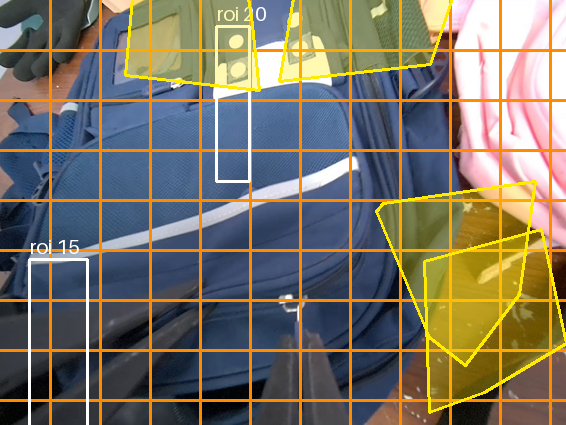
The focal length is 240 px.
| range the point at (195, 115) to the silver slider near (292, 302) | 14 cm |
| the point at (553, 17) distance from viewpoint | 16 cm |
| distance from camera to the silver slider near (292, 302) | 13 cm |
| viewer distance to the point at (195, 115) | 17 cm |
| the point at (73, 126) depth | 24 cm |
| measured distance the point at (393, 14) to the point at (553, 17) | 10 cm |
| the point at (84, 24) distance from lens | 41 cm |
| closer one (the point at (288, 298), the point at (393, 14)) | the point at (288, 298) |
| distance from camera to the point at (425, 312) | 14 cm |
